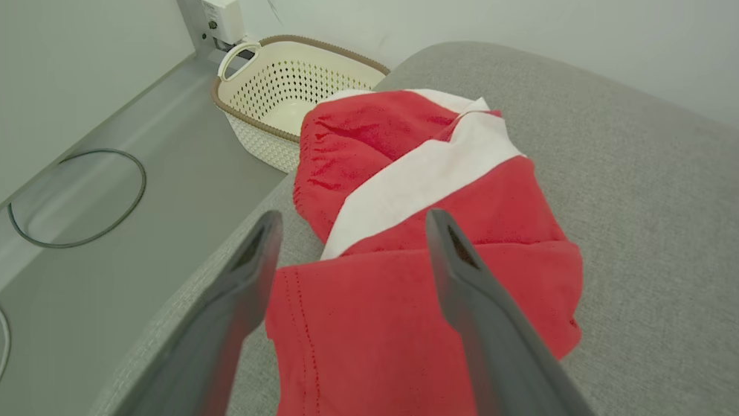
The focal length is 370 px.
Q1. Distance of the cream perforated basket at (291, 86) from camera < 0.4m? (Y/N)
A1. N

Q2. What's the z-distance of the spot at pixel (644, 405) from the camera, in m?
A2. 0.161

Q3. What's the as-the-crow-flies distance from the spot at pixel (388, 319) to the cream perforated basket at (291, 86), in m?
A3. 0.655

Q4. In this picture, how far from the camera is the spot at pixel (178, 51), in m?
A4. 0.670

